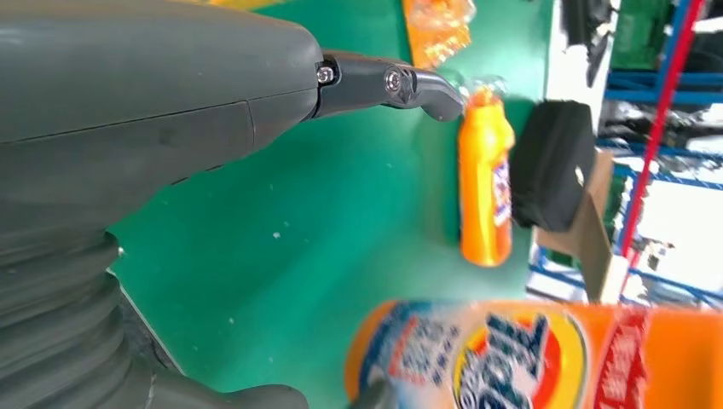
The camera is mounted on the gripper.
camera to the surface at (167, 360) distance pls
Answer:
10.6in
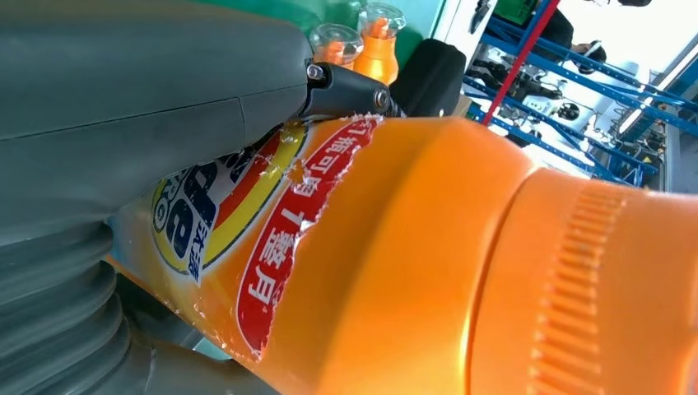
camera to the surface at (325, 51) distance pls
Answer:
15.5in
